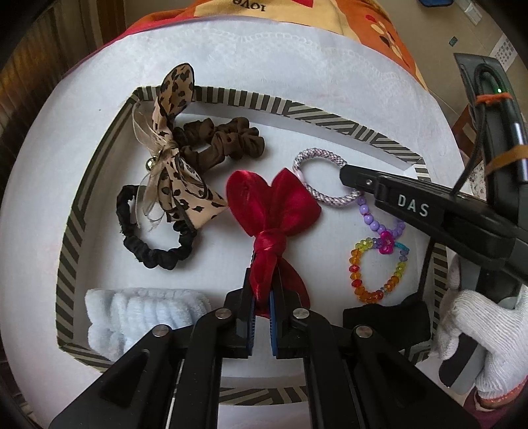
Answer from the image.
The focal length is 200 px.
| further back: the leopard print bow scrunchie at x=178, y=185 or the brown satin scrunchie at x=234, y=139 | The brown satin scrunchie. |
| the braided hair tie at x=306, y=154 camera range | 0.179 metres. |
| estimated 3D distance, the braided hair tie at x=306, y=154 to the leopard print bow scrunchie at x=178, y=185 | 0.119 metres. |
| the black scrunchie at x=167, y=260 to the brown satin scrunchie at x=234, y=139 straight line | 0.098 metres. |
